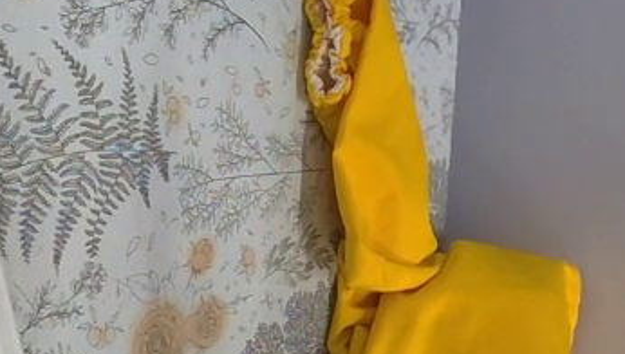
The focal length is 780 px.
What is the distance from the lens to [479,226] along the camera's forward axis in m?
0.758

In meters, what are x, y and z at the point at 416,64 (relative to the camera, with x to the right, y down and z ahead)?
(0.076, -0.085, 0.650)

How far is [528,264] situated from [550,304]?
4.9cm

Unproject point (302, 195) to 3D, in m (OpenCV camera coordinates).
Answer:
(-0.008, 0.013, 0.513)

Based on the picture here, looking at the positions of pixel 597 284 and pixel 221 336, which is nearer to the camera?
pixel 221 336

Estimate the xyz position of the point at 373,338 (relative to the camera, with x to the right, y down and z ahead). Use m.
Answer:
(0.040, 0.110, 0.537)

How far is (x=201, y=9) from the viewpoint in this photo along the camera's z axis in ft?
1.377

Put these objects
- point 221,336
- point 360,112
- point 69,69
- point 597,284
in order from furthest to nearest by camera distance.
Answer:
point 597,284
point 360,112
point 221,336
point 69,69

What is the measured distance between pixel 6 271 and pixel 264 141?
200 millimetres

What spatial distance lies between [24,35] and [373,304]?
32.4 centimetres

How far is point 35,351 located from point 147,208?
0.313 ft

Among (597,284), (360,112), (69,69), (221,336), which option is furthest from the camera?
(597,284)

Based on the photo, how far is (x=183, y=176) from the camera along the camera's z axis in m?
0.410

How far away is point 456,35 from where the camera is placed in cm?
71.7

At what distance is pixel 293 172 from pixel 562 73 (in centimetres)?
32.5

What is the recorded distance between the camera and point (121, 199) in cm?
37.0

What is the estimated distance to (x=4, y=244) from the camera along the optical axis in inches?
12.15

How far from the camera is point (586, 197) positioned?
71.5 cm

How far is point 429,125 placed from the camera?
0.679 m

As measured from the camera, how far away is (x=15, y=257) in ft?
1.029

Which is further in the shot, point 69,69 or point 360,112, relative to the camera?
point 360,112

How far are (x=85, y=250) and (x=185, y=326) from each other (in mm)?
86
